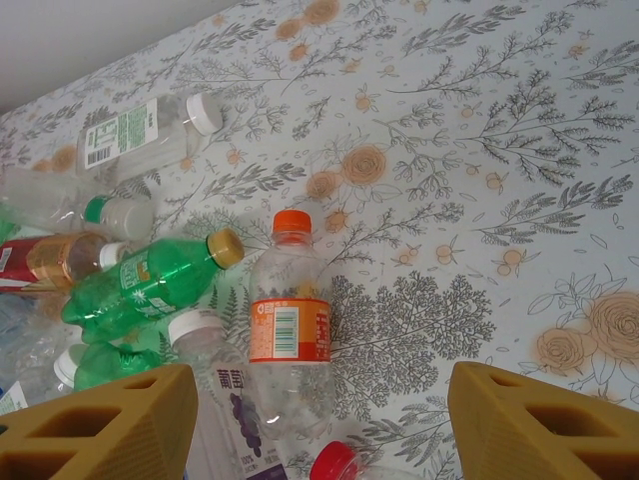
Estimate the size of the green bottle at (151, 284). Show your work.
Physical span ≈ 15.7 cm
Opposite edges: (73, 324), (240, 240)
Span in the image = sqrt((240 - 73)^2 + (324 - 240)^2) = 187 px
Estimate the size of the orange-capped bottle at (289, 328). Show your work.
Physical span ≈ 15.6 cm
Opposite edges: (286, 210), (292, 432)
Span in the image = sqrt((292 - 286)^2 + (432 - 210)^2) = 222 px
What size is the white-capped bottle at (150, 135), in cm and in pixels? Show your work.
Physical span ≈ 15.9 cm
Opposite edges: (77, 162), (220, 110)
Span in the image = sqrt((220 - 77)^2 + (162 - 110)^2) = 152 px
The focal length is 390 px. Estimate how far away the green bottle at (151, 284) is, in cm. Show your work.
Depth = focal length * physical span / span in the image = 390 * 15.7 / 187 = 32.7 cm
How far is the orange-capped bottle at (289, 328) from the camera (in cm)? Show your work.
Depth = focal length * physical span / span in the image = 390 * 15.6 / 222 = 27.4 cm
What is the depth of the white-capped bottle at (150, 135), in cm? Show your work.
Depth = focal length * physical span / span in the image = 390 * 15.9 / 152 = 40.8 cm
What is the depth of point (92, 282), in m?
0.329
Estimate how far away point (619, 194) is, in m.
0.272
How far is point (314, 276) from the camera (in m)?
0.292
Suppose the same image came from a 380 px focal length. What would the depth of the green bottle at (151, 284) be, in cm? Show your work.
Depth = focal length * physical span / span in the image = 380 * 15.7 / 187 = 31.9 cm
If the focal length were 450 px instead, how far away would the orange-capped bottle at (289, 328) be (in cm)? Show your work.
Depth = focal length * physical span / span in the image = 450 * 15.6 / 222 = 31.6 cm
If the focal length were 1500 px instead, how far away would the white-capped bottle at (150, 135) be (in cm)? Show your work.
Depth = focal length * physical span / span in the image = 1500 * 15.9 / 152 = 156.9 cm
